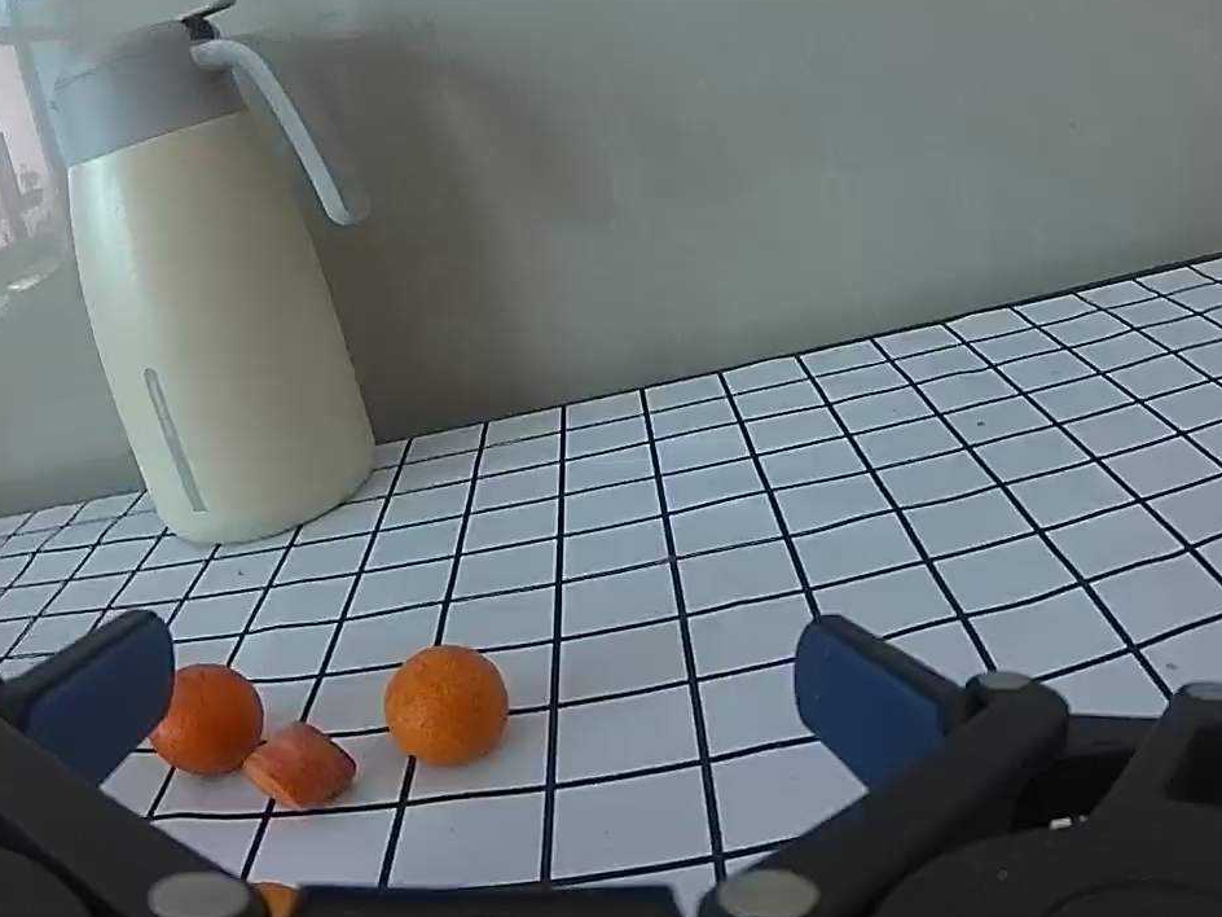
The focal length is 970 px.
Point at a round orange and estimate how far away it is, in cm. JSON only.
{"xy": [448, 703], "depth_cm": 28.5}
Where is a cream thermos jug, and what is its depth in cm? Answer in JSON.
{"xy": [219, 336], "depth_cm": 46.6}
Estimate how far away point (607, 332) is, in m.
0.58
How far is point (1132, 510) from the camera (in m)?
0.31
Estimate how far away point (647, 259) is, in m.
0.57
